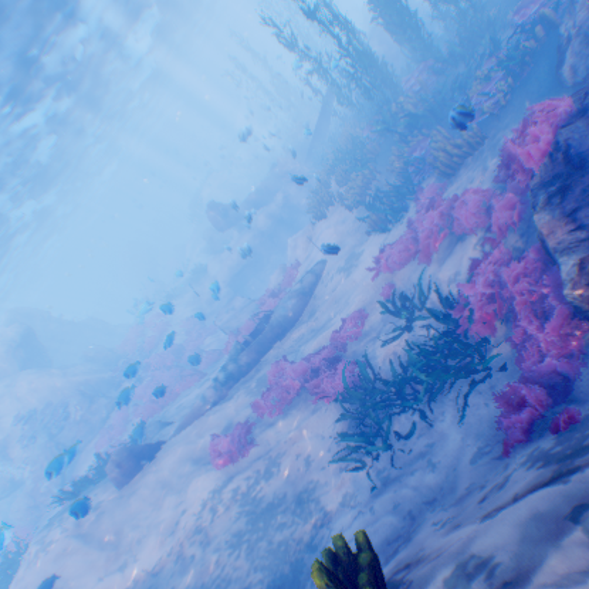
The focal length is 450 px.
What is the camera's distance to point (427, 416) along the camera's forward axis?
8.36m

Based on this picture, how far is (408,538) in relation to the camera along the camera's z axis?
606cm

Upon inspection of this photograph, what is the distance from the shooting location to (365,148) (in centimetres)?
1917

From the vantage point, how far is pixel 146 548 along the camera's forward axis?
11.5 meters

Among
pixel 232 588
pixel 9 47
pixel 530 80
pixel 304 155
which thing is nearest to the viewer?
pixel 232 588

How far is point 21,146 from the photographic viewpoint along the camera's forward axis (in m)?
26.7

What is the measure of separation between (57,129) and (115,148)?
25950mm

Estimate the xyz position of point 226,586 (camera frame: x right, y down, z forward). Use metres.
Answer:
(-1.40, 6.07, 8.86)

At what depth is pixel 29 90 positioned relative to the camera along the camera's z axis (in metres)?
22.7

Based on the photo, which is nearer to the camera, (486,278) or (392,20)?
(486,278)

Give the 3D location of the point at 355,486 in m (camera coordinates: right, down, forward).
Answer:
(1.23, 3.83, 8.54)

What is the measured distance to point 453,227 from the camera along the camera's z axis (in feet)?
34.7

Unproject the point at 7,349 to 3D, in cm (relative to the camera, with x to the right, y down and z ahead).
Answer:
(-1772, 369, 2981)

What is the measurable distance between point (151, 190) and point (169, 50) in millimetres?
27906

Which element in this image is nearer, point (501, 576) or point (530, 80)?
point (501, 576)

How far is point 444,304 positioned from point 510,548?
23.3 ft

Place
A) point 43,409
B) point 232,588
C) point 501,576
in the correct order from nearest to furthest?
point 501,576
point 232,588
point 43,409

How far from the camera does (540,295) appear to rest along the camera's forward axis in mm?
7197

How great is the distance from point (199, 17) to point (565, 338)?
5274cm

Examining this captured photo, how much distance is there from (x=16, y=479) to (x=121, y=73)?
28.0 meters

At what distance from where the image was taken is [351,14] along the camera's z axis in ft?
244

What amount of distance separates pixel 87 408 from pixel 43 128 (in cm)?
1573

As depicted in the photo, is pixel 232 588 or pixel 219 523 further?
pixel 219 523
